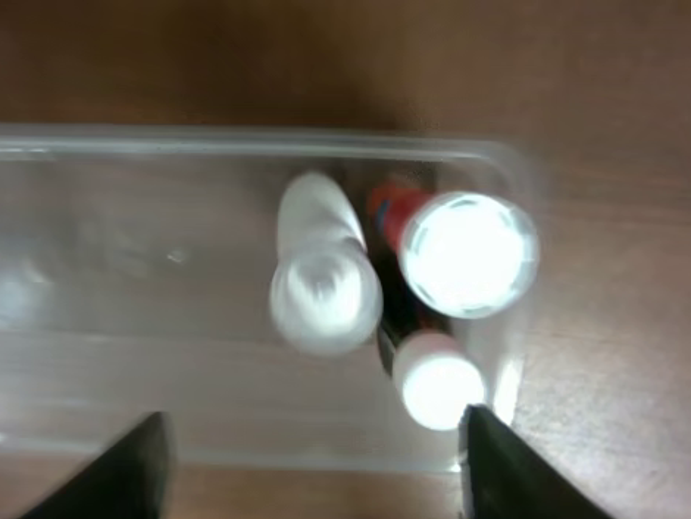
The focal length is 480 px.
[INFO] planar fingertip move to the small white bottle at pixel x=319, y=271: right: 7 millimetres, then up: 4 millimetres
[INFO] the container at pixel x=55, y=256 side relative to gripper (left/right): left
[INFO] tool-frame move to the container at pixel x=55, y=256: left: 149 millimetres, then down: 45 millimetres, then forward: 192 millimetres
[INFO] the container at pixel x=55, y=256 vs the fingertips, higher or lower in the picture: higher
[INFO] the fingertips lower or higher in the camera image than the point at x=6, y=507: higher
